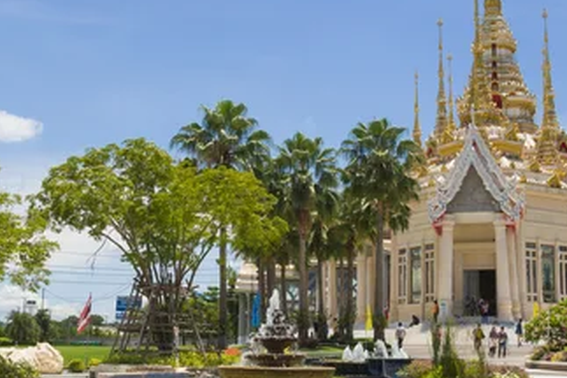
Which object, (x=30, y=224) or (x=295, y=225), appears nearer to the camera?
(x=30, y=224)

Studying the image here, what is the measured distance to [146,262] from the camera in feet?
120

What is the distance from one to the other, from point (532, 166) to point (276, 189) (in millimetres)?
20757

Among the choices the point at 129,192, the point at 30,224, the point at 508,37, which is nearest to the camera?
the point at 30,224

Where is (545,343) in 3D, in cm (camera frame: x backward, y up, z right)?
(-3605, -663, 1123)

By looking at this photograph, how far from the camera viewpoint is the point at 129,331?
117ft

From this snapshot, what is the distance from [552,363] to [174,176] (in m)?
16.5

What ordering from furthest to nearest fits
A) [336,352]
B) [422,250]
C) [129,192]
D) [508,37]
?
[508,37] → [422,250] → [336,352] → [129,192]

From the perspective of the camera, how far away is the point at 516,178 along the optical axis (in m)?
52.6

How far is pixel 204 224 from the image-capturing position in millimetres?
34653

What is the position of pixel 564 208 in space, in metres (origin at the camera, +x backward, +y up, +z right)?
(-54.72, -1.26, 18.32)

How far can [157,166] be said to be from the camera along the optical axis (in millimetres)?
35255

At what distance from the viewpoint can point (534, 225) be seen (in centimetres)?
5281

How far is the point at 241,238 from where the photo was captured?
118 ft

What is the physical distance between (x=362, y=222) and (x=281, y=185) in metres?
6.05

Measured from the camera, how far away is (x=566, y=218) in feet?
179

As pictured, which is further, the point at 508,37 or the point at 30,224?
the point at 508,37

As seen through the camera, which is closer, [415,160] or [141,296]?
[141,296]

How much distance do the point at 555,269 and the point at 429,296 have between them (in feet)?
27.6

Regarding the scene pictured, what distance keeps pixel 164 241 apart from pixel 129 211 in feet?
7.01

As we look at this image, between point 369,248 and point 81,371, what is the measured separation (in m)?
31.5

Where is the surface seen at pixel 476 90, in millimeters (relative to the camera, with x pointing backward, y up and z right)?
(-64147, 7488, 14718)

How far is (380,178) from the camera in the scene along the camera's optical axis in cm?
4462
